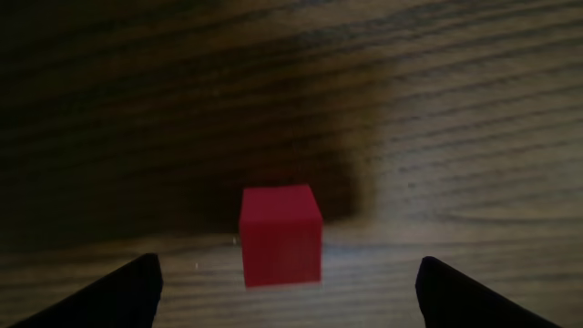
sideways offset the red cube vs gripper
Answer: 0.2 cm left
in gripper frame, up/down to the red cube?
Answer: 1.8 cm up
